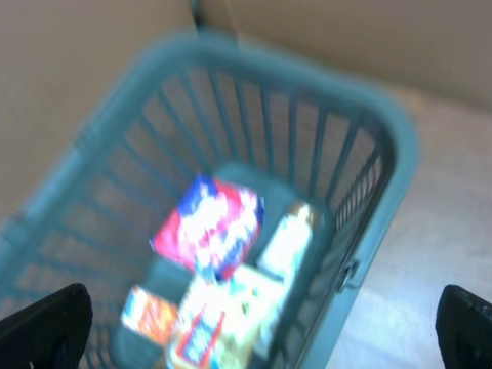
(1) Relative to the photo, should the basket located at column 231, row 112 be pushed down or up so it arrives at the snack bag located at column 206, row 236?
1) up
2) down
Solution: 2
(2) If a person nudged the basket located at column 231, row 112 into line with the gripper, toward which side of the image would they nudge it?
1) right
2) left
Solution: 1
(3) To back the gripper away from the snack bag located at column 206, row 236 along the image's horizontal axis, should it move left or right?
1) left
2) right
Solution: 2
